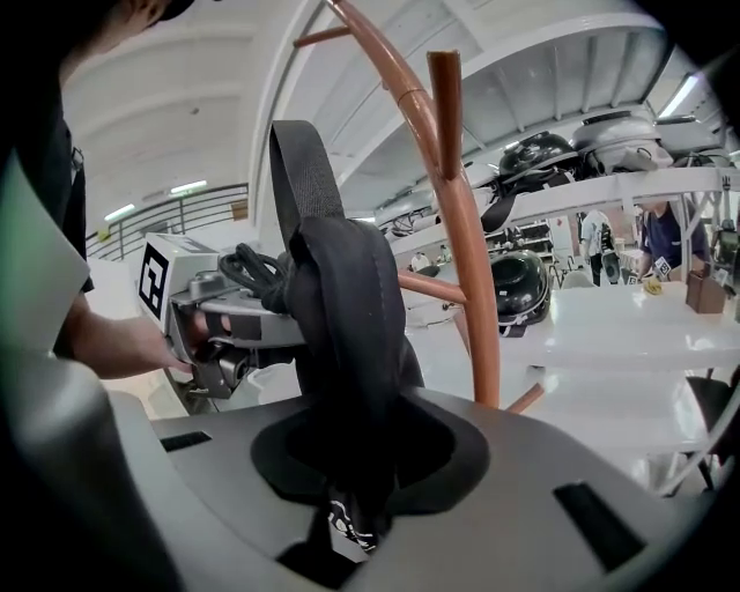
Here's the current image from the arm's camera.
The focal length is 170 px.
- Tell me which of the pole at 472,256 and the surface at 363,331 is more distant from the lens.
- the pole at 472,256
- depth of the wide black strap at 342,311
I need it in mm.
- around 79 mm
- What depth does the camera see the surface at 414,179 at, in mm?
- around 1129 mm
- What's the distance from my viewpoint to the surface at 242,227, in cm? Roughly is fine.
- around 342 cm
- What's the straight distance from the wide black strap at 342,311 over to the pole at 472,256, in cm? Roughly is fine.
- around 13 cm
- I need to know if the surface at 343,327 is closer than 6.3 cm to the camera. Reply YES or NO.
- NO
